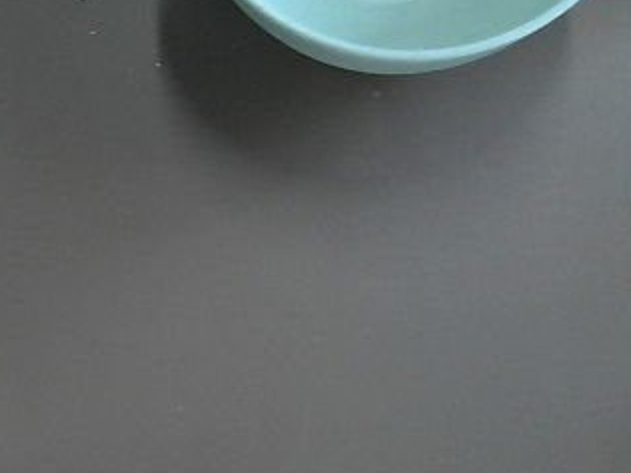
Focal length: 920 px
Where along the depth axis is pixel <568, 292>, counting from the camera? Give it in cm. Its depth is about 30.9 cm.
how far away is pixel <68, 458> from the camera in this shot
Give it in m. 0.287 m or so.
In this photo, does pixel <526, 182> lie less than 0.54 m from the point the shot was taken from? Yes.
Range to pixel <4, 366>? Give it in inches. 11.4 in or so.
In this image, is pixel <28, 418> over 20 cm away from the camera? Yes.
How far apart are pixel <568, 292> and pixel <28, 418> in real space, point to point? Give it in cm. It's about 17.9 cm.
